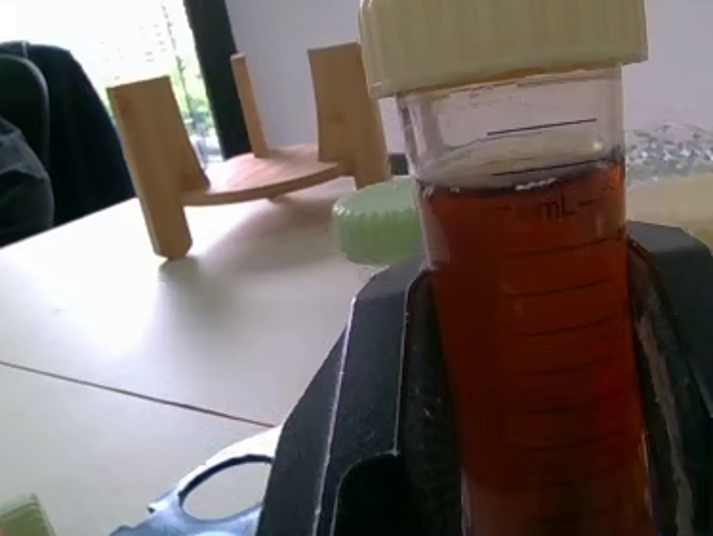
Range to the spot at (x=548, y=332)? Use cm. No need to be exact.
About 8 cm from the camera.
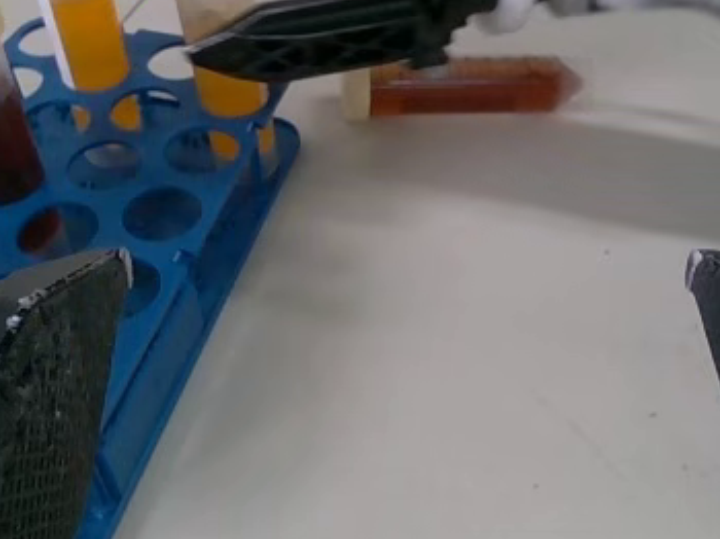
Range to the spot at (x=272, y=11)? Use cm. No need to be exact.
About 27 cm from the camera.
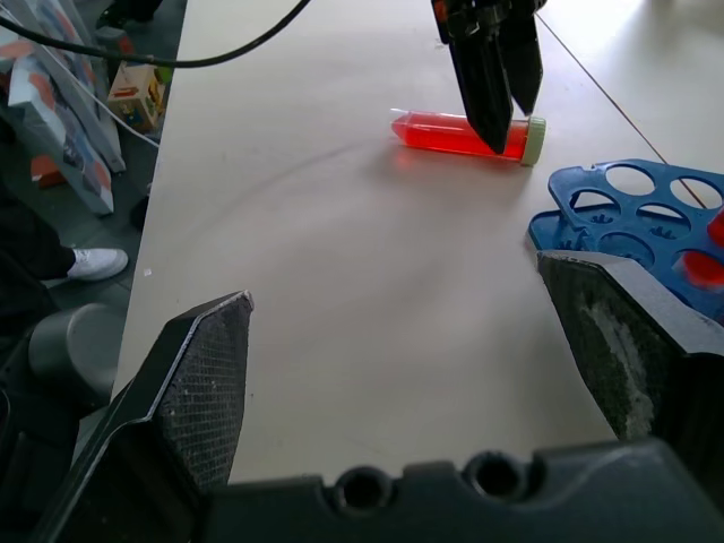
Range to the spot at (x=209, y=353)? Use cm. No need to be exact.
About 8 cm from the camera.
